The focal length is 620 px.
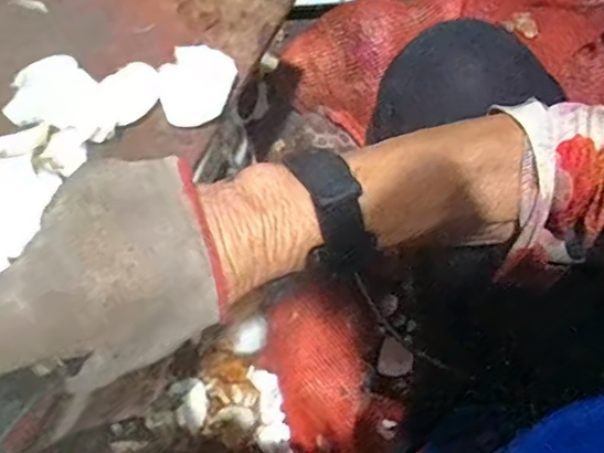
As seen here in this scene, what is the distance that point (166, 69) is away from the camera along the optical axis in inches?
21.43

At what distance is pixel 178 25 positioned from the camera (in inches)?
22.11

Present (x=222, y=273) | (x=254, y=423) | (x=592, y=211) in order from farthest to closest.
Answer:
(x=254, y=423)
(x=592, y=211)
(x=222, y=273)

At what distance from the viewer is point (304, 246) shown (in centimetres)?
29.2

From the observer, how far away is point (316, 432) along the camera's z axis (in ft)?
2.299

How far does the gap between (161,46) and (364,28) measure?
12.26 inches

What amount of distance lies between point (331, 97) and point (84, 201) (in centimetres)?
58.4

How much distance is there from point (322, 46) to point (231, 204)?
1.862 feet

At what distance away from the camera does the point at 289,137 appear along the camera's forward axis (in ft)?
2.755

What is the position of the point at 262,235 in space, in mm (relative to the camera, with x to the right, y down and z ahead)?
(-17, 4, 285)

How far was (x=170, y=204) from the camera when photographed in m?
0.276

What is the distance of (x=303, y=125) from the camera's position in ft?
2.691

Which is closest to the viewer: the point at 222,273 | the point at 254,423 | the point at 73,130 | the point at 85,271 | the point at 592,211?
the point at 85,271

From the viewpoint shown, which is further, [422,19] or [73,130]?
[422,19]

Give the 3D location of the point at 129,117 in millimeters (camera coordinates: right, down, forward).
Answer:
(-143, -92, 536)

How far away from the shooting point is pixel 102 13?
575 millimetres

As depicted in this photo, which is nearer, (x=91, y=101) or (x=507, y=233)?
(x=507, y=233)

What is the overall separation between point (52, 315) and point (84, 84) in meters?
0.337

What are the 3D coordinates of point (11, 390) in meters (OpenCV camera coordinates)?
(-0.112, 0.063, 0.260)

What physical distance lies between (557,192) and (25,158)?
1.353 ft

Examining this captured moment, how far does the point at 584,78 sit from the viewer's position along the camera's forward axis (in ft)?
2.603

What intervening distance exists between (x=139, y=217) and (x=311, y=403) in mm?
460

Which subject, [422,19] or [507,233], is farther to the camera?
[422,19]
